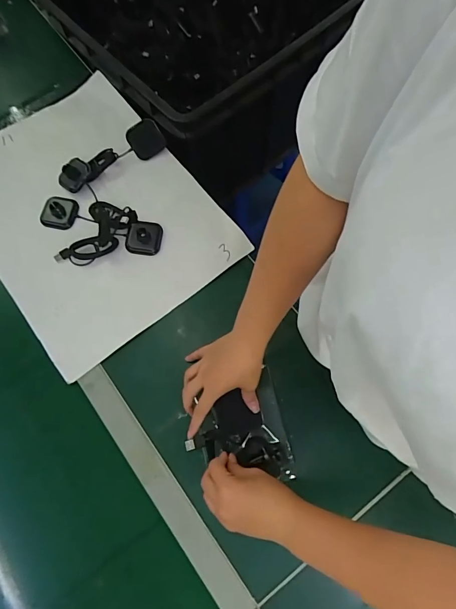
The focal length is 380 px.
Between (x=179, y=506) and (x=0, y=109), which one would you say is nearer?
(x=179, y=506)

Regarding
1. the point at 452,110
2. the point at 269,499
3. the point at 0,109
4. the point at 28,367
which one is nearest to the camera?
the point at 452,110

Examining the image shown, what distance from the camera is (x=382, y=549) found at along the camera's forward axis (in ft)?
1.124

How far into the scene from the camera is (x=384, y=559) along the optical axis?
0.333 m

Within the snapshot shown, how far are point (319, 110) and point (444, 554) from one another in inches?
15.36

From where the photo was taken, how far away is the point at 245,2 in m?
0.802

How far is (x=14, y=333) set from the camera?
702 mm

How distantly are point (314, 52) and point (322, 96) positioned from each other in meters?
0.538

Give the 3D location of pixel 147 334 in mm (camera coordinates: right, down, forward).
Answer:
(-129, 48, 605)

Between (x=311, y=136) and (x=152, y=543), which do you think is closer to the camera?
(x=311, y=136)

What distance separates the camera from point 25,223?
0.668m

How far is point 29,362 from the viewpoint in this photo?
0.644 metres

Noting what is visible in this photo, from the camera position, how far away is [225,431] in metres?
0.527

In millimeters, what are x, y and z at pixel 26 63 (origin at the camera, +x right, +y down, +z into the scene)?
(-426, -509, 802)

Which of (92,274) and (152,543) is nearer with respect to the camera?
(152,543)

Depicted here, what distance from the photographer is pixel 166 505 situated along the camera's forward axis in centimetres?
52.8

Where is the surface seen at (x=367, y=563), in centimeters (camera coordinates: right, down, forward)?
(12.3, 22.8, 33.4)

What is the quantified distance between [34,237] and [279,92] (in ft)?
1.815

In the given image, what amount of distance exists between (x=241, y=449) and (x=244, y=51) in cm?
79.2

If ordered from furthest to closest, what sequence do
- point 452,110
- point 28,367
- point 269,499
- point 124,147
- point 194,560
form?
point 124,147 → point 28,367 → point 194,560 → point 269,499 → point 452,110

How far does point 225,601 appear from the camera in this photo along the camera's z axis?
0.497m

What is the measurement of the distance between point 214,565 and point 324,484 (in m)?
0.193

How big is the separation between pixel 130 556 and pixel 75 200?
56.8 centimetres
